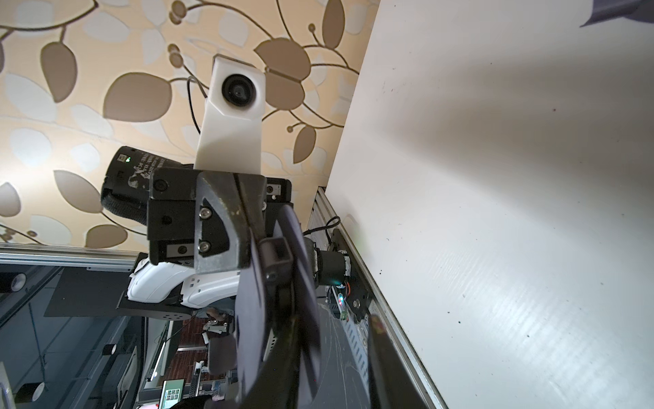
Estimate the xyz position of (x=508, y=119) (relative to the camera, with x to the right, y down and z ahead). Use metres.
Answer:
(0.170, -0.073, 0.221)

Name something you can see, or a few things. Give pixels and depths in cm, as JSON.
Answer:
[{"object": "flat plate", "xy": [249, 319], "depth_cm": 11.6}]

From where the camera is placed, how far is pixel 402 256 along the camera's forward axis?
33.7 cm

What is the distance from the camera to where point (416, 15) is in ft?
1.254

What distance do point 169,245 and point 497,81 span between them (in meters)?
0.337

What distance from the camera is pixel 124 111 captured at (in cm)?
53.5

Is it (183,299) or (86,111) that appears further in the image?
(86,111)

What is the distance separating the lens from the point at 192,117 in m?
0.573

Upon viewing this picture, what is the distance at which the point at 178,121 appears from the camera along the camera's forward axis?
572 mm

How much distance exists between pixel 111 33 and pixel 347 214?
24.01 inches

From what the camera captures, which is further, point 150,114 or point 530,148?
point 150,114

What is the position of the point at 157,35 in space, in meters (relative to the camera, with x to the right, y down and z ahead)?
(-0.378, -0.331, 0.494)

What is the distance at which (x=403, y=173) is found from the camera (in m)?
0.360

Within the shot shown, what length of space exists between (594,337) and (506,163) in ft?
0.445

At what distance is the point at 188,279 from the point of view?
37.8 centimetres

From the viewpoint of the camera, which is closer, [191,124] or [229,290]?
[229,290]

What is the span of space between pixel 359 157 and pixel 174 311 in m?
0.434

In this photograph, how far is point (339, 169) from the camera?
0.618m
